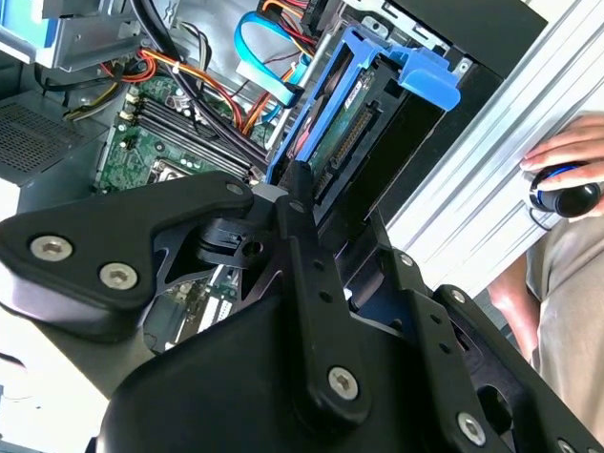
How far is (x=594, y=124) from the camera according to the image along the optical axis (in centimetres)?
38.7

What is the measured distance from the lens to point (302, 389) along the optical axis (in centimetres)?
6.3

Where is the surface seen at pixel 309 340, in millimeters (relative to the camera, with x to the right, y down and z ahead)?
(1, 21, 69)

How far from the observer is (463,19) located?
20.8 cm

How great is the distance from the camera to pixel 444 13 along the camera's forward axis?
207 millimetres

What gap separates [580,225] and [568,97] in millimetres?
252

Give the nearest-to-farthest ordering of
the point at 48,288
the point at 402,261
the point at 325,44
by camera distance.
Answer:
the point at 48,288
the point at 402,261
the point at 325,44

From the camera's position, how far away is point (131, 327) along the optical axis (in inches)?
2.64

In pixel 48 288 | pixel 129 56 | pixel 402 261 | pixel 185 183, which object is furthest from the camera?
pixel 129 56

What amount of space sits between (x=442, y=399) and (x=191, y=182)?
0.079 metres

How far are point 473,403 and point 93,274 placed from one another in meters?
0.076

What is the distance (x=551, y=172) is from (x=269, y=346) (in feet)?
1.452

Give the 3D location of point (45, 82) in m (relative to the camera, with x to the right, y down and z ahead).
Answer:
(-0.272, -0.153, 0.395)

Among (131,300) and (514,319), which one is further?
(514,319)

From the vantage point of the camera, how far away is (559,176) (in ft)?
1.283

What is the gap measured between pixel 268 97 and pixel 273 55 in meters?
0.077

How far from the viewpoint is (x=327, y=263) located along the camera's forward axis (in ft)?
0.311

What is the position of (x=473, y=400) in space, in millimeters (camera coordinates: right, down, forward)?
(35, 35, 76)

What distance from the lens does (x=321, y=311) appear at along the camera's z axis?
0.256 feet

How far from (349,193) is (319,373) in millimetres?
83

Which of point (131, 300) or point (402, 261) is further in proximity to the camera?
point (402, 261)

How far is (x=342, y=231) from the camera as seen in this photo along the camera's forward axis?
0.468 ft

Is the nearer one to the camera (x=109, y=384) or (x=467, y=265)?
(x=109, y=384)
